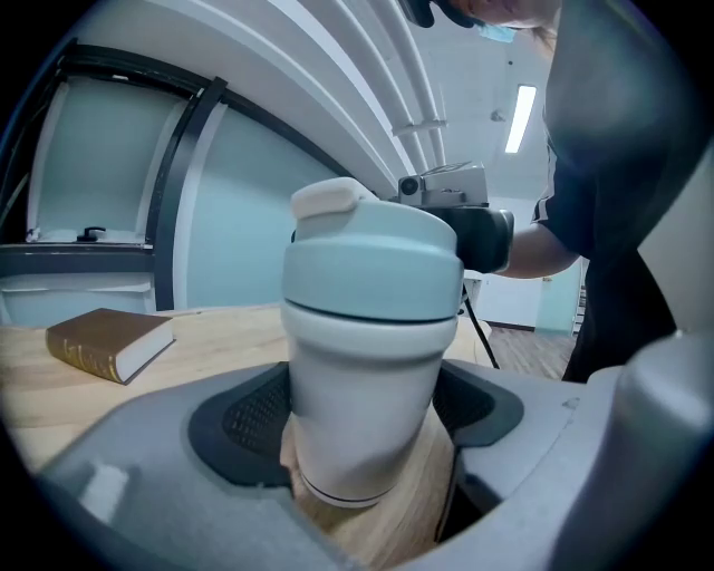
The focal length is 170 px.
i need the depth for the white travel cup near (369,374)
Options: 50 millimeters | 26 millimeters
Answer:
50 millimeters
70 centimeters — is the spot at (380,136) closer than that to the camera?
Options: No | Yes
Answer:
No
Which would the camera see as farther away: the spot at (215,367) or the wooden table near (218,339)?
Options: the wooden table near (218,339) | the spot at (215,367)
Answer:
the wooden table near (218,339)
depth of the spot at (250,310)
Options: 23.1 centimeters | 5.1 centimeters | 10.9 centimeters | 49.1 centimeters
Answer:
49.1 centimeters
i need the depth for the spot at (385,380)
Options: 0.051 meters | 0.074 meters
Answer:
0.051 meters
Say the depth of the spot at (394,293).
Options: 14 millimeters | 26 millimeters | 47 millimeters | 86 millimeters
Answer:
47 millimeters
